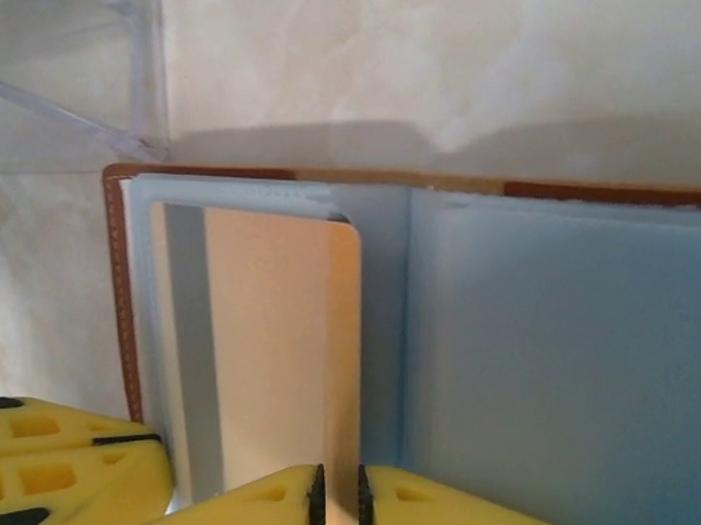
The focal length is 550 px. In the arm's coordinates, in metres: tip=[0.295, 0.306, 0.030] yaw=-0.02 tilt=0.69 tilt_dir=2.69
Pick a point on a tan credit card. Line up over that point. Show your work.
Tan credit card: pixel (263, 349)
Where the gripper would land: (343, 491)
Error right in the image ≈ -0.018 m
Error up in the image ≈ 0.023 m
Image right, in the arm's axes = (cos(yaw), sin(yaw)) = (cos(-0.02), sin(-0.02)) = (1.000, -0.020)
Image up, in the arm's axes = (-sin(yaw), cos(yaw)) = (0.020, 1.000)
Move = error right × image right + error up × image up = -0.018 × (1.000, -0.020) + 0.023 × (0.020, 1.000) = (-0.018, 0.023) m
Target = tip + move = (0.295, 0.306) + (-0.018, 0.023) = (0.277, 0.329) m
Length of the move = √((-0.018)² + 0.023²) = 0.029 m
Lined up already (within 0.02 m)? 0.029 ≥ 0.02, so no
